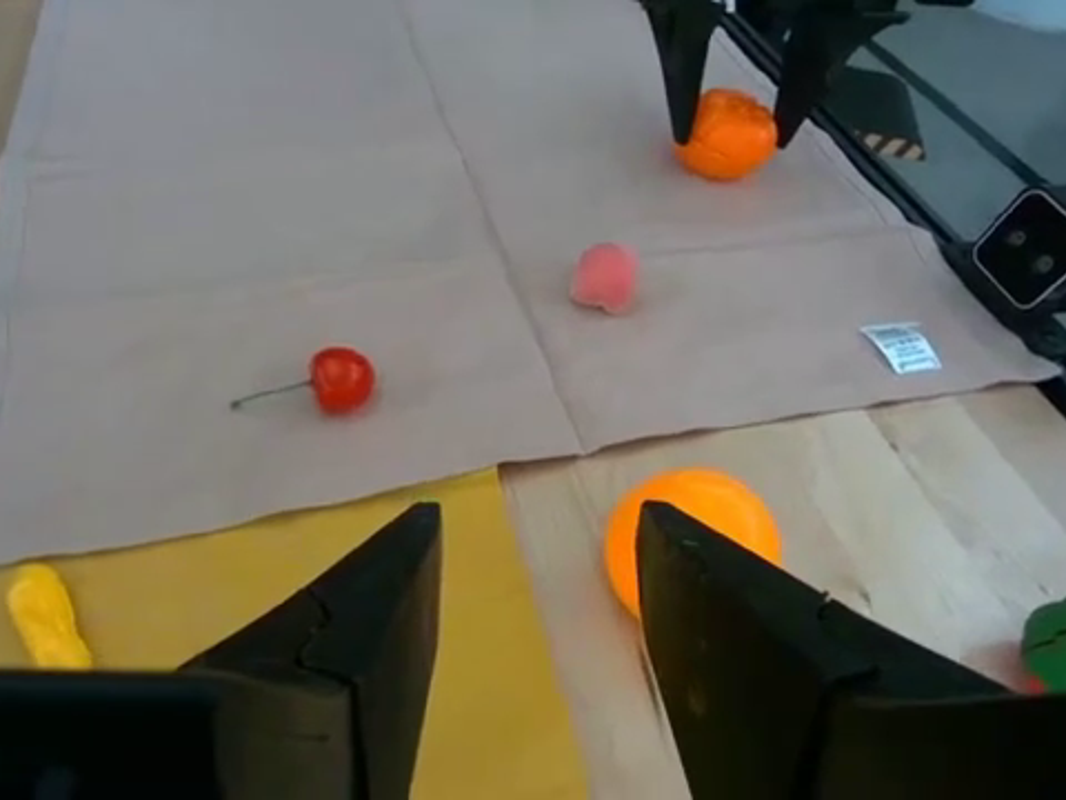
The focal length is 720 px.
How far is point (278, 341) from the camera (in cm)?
30.1
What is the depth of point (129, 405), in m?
0.274
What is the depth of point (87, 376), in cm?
28.1
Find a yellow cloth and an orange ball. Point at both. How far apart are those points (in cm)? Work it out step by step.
Yellow cloth: at (163, 596), depth ≈ 23.0 cm
Orange ball: at (731, 145), depth ≈ 37.6 cm
Offset across the image ≈ 30.9 cm
Depth offset = 37.6 - 23.0 = 14.6 cm
Distance = √(offset across the image² + depth offset²) = √(30.9² + 14.6²) = 34.2 cm
